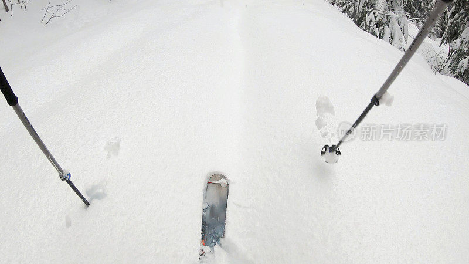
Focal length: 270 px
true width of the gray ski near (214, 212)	0.11 m
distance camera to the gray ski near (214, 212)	1.29 m
